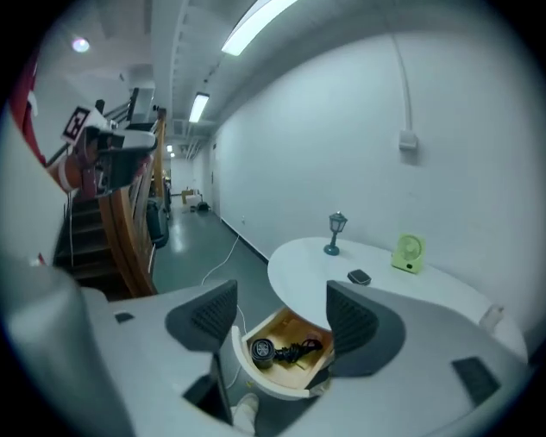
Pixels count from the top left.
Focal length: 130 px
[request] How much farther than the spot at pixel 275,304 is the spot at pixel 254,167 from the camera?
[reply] Looks like 41.1 cm.
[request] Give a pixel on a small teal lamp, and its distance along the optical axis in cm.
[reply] 335,229, 52.7 cm
